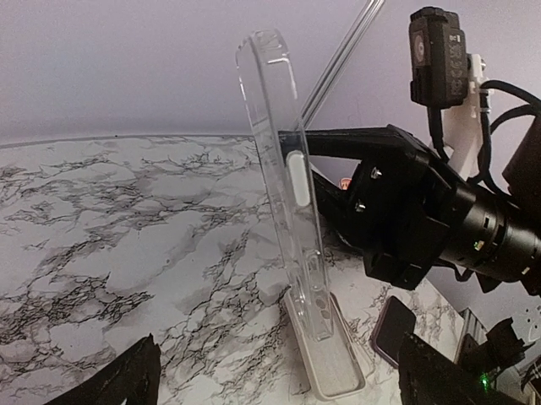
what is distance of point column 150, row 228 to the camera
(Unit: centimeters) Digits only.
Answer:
36.1
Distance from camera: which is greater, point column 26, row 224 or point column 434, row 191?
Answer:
point column 26, row 224
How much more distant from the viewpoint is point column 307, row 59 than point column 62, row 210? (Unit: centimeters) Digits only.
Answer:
37.9
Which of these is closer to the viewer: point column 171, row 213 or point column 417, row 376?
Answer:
point column 417, row 376
